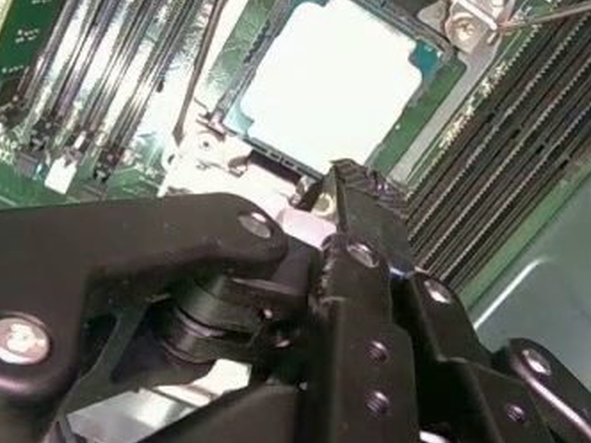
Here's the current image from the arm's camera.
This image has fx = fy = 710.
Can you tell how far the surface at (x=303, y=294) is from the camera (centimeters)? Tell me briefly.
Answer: The camera is 11.6 cm from the surface at (x=303, y=294).
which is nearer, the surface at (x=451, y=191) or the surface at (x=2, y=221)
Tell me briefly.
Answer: The surface at (x=2, y=221) is nearer.
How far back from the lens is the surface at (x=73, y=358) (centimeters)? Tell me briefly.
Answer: 7.0 cm.
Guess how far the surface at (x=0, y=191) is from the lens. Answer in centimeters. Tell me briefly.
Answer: That's 23.4 cm.
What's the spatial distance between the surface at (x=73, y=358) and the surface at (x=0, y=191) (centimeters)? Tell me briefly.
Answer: It's about 18.2 cm.
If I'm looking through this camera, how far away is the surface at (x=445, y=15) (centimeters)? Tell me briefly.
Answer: Its depth is about 20.3 cm.
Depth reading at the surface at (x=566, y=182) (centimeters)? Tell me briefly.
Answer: Depth: 23.3 cm.
